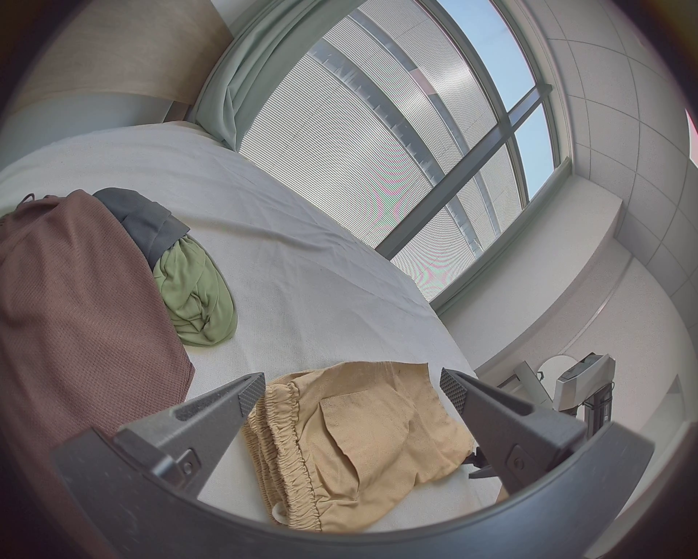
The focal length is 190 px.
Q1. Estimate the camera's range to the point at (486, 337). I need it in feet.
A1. Roughly 5.3 ft from the viewpoint.

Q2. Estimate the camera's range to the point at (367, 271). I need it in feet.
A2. Roughly 2.7 ft from the viewpoint.

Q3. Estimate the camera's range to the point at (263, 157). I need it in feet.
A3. Roughly 2.9 ft from the viewpoint.

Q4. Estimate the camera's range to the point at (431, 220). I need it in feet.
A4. Roughly 4.7 ft from the viewpoint.

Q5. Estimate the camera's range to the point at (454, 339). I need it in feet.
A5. Roughly 6.0 ft from the viewpoint.

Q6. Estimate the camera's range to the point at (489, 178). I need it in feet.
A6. Roughly 4.3 ft from the viewpoint.

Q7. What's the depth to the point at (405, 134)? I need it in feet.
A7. About 3.4 ft.

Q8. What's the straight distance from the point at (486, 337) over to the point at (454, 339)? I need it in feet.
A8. Just about 1.1 ft.

